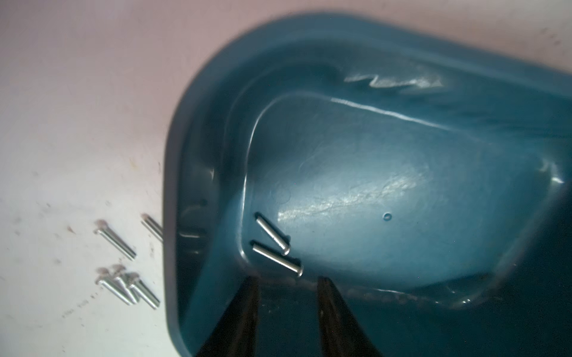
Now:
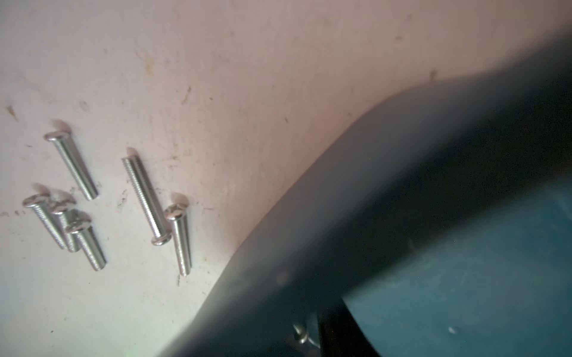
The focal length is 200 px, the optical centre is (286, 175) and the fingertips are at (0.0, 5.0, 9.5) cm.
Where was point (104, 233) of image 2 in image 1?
[150, 279]
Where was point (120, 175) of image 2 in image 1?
[144, 234]
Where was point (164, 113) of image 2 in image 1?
[152, 184]
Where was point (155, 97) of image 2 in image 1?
[143, 177]
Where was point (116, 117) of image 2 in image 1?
[128, 200]
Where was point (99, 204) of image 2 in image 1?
[139, 261]
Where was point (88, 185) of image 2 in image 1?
[128, 251]
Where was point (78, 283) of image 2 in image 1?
[147, 328]
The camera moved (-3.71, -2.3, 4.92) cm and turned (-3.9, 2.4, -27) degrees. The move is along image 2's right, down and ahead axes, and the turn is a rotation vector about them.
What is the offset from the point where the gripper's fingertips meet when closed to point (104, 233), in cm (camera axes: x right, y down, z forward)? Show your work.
In image 1: (150, 279)
Lens distortion: small, but non-square pixels can throw off triangulation
Depth by eye ≈ 11.5 cm
Right of the camera ≈ -10.5 cm
Down from the camera ≈ 3.1 cm
From the fingertips = (right, down, depth) - fingertips = (-10.5, 3.1, 11.5) - (0.0, 5.0, 9.5) = (-10.5, -1.9, 2.0) cm
Would closing now pinch that exact spot? no
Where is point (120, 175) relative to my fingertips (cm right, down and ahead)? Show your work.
In image 1: (144, 234)
Lens distortion: small, but non-square pixels can throw off triangulation
Depth by eye ≈ 9.8 cm
Right of the camera = (x - centre x) * depth / focal length = (120 - 286) * 9.8 / 200 = -8.1 cm
Down from the camera = (y - centre y) * depth / focal length = (175 - 175) * 9.8 / 200 = 0.0 cm
From the fingertips = (right, down, depth) - fingertips = (-8.1, 0.0, 9.8) - (0.0, 5.0, 9.5) = (-8.1, -5.0, 0.3) cm
Would closing now pinch that exact spot? no
